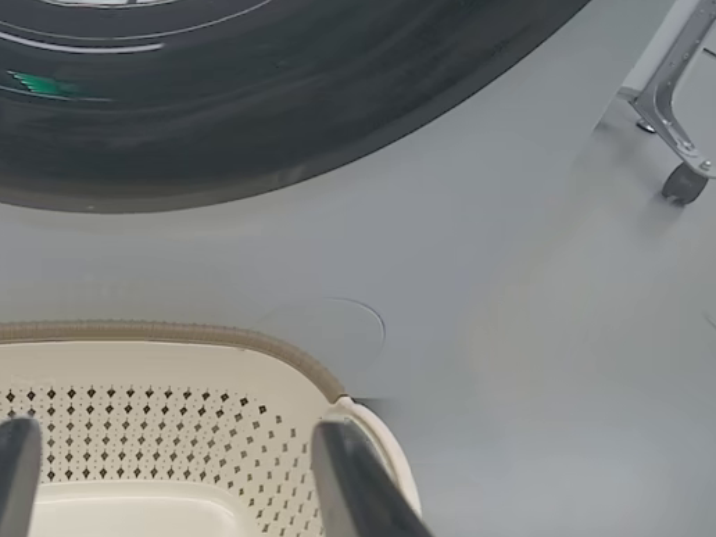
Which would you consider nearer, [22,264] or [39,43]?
[39,43]

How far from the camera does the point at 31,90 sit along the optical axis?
0.845 feet

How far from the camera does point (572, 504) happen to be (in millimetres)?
572

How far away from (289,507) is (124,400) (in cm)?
11.9

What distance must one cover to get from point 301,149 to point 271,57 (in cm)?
4.1

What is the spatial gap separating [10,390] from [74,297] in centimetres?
6.8

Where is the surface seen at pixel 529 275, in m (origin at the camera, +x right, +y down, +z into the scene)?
(0.179, 0.012, 0.800)

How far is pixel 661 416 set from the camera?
0.696 m

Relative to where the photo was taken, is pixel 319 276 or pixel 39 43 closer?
pixel 39 43

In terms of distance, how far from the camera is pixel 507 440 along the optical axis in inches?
23.56

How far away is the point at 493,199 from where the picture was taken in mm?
415

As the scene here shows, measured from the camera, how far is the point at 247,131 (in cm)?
29.1

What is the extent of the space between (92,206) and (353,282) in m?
0.185

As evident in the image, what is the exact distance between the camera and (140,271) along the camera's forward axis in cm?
38.0

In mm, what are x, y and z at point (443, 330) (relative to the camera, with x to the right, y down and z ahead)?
(57, 46, 498)

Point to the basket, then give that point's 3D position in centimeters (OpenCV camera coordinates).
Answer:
(78, 346), at (-15.0, 4.3, 34.6)

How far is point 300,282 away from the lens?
42.2cm
